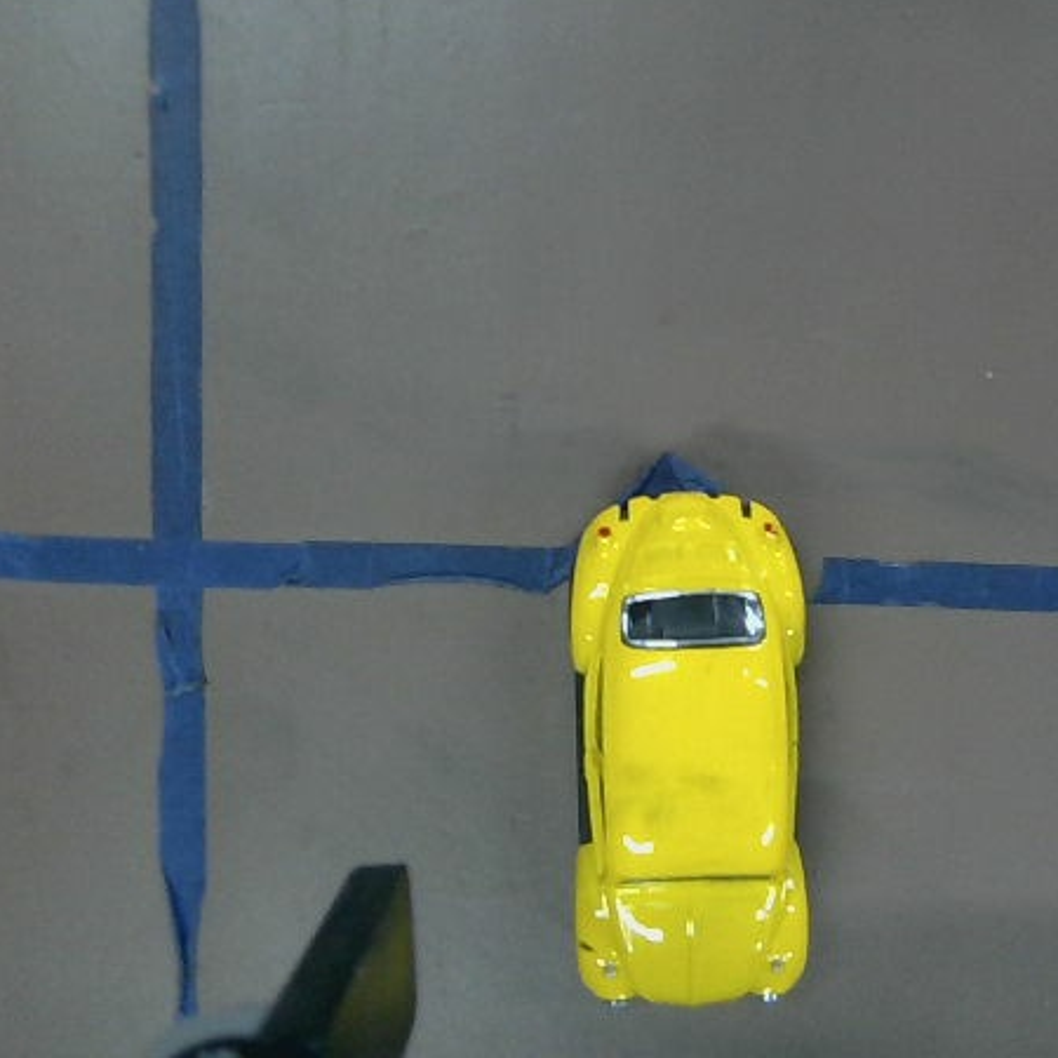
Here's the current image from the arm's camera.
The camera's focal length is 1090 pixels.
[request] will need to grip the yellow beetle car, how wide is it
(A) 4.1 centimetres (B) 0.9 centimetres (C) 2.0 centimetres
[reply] A
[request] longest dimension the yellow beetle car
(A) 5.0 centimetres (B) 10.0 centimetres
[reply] B
